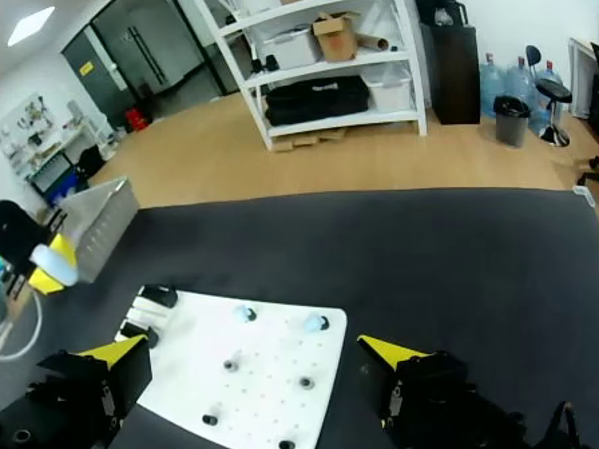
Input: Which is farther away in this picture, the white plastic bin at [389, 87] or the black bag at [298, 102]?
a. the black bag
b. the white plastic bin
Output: a
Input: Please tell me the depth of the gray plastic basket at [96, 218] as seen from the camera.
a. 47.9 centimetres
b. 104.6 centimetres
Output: a
